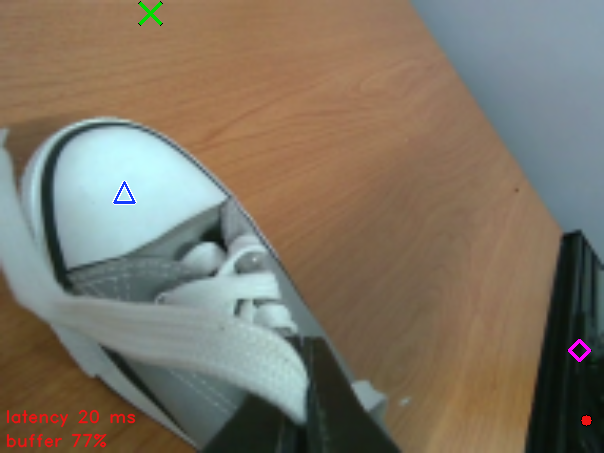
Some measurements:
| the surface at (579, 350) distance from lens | 16.0 in |
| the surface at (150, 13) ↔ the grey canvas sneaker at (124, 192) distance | 6.3 in |
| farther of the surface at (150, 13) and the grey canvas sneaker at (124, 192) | the surface at (150, 13) |
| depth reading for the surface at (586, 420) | 13.6 in |
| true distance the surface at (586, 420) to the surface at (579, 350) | 3.4 in |
